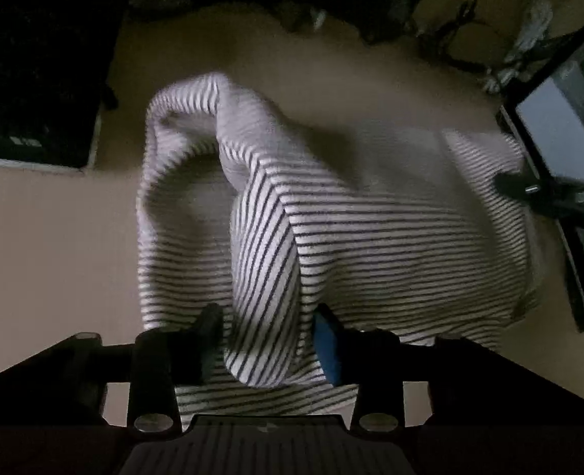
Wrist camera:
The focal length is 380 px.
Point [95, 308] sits 15.6cm from the camera.
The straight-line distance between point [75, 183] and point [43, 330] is 7.8cm.
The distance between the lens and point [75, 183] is 17.5cm.
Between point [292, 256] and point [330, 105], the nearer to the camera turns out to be point [292, 256].
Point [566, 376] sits 31.6cm from the camera.
